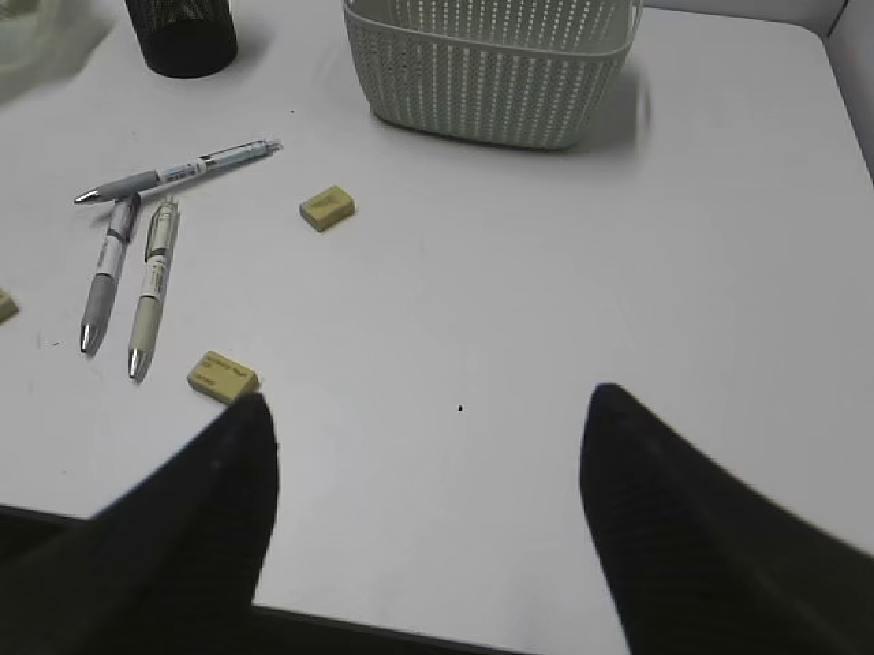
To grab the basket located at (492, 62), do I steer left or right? Right.
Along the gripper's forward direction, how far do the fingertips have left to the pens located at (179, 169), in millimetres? 364 mm.
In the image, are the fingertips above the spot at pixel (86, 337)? Nope.
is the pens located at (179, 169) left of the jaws Yep.
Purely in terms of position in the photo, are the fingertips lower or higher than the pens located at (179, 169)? Lower.
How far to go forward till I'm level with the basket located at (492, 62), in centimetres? 37.1 cm.
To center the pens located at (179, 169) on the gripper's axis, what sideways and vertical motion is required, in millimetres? Left by 167 mm, down by 36 mm.
